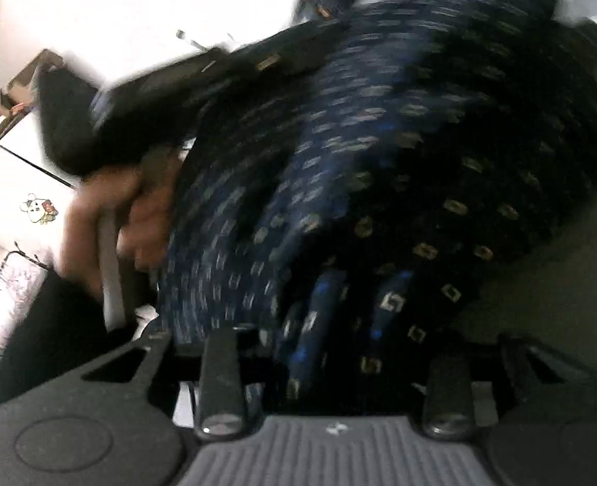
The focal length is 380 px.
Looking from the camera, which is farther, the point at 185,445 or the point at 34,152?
the point at 34,152

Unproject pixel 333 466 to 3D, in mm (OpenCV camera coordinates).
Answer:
(4, 32, 49)

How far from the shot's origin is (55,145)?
0.747 feet

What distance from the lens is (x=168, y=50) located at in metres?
2.123

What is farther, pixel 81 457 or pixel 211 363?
pixel 211 363

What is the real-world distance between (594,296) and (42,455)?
0.187m

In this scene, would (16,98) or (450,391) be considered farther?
(16,98)

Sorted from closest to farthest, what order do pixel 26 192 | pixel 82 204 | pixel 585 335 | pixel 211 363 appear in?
1. pixel 211 363
2. pixel 585 335
3. pixel 82 204
4. pixel 26 192

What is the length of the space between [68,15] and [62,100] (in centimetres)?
258.6

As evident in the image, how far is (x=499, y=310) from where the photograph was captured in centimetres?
17.2

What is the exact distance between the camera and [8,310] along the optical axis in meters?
1.920

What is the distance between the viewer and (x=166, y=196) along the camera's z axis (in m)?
0.274

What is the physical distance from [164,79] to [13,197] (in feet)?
7.723

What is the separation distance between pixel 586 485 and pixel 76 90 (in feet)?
1.053

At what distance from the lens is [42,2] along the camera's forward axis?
71.73 inches

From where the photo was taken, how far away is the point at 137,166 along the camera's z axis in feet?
0.872

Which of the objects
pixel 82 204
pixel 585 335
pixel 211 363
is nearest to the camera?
pixel 211 363

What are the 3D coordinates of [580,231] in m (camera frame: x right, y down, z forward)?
(0.131, -0.003, 0.146)

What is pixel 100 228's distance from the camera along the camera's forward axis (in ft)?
0.902

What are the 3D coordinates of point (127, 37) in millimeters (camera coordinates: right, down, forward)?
(-1136, -1281, 2061)

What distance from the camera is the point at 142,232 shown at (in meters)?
0.272

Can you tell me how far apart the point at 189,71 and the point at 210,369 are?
0.611 feet

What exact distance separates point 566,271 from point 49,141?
323 mm
